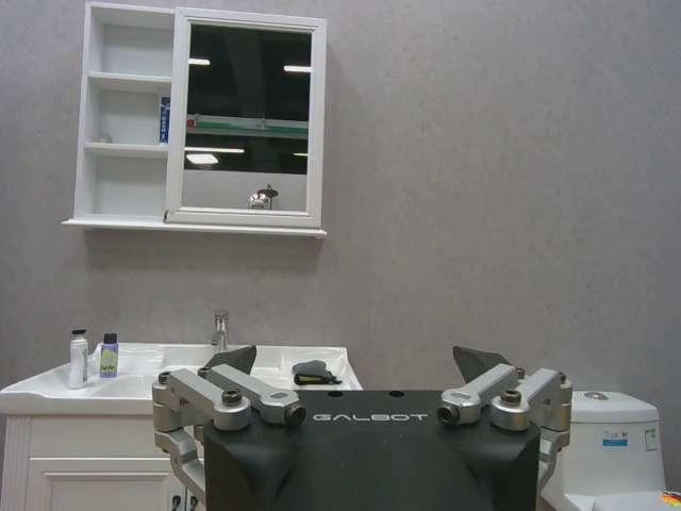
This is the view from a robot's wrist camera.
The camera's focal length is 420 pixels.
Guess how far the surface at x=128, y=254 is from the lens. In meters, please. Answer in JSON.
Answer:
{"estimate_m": 1.334}
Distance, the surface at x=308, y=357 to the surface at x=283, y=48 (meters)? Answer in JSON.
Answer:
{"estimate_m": 0.985}
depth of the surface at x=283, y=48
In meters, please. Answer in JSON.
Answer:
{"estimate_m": 1.310}
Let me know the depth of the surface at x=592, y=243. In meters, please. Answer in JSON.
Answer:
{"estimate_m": 1.445}
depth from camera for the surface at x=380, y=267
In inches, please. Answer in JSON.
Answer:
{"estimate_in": 54.8}
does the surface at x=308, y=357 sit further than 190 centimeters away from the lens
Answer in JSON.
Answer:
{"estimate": false}
